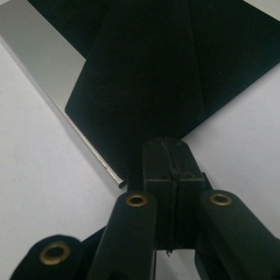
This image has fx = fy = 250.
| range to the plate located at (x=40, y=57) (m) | 0.154 |
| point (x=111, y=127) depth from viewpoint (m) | 0.109 |
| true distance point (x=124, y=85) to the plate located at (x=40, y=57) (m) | 0.064 |
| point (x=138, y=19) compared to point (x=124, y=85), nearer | point (x=124, y=85) |
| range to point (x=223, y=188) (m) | 0.109 |
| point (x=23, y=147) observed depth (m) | 0.125 |
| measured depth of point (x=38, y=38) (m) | 0.162 |
